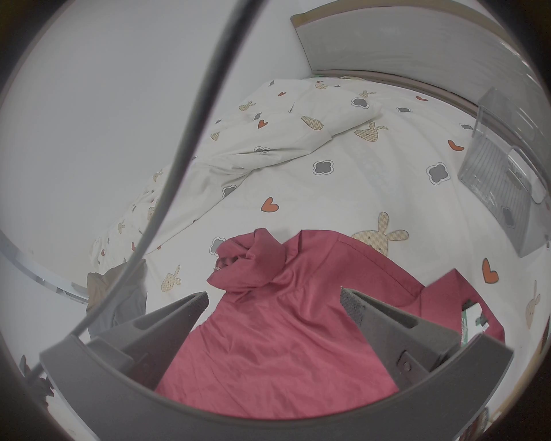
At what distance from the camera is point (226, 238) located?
0.31 metres

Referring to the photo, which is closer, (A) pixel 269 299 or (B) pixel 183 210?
(A) pixel 269 299

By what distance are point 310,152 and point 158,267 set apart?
545 millimetres

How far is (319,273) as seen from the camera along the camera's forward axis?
192 mm

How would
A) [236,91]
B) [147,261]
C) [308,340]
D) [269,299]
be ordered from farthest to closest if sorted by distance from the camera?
[236,91]
[147,261]
[269,299]
[308,340]

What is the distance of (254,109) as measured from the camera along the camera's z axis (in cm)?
56.6

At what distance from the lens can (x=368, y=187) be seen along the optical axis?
22.9cm

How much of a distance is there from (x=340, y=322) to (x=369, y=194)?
201 millimetres

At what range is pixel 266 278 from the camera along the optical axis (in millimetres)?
201

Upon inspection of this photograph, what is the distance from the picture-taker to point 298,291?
192 mm

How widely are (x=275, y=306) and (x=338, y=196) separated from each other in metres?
0.20

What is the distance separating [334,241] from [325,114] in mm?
296

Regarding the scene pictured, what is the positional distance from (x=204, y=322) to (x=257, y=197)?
276 millimetres

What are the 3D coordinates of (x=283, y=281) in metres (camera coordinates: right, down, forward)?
(0.012, 0.086, 0.203)

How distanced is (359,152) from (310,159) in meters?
0.11

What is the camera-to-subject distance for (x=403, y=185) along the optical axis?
200 millimetres

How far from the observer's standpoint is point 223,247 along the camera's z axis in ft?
0.74

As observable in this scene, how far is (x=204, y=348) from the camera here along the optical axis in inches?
7.76

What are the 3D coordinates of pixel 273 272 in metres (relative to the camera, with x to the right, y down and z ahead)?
(-0.003, 0.073, 0.205)

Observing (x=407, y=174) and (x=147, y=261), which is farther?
(x=147, y=261)

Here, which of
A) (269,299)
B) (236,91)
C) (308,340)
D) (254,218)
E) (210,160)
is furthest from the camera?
(236,91)

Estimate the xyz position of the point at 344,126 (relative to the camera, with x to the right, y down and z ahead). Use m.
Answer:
(0.164, -0.224, 0.295)
